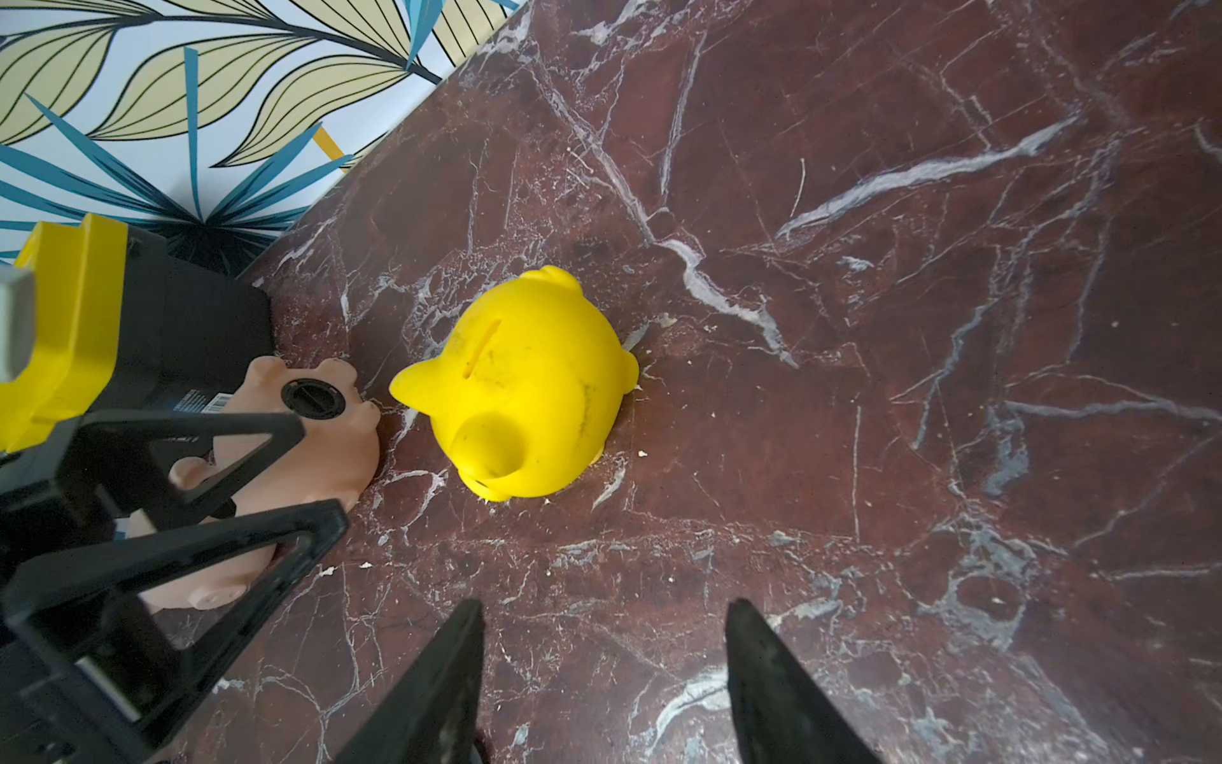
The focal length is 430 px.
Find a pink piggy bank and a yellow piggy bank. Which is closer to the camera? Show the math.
Pink piggy bank: pixel (328, 468), depth ≈ 32.3 cm
Yellow piggy bank: pixel (519, 393), depth ≈ 20.2 cm
Compare the depths: 20.2 < 32.3
Answer: yellow piggy bank
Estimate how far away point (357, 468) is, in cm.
34.4
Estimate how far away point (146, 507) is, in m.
0.21
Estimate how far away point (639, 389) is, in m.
0.28
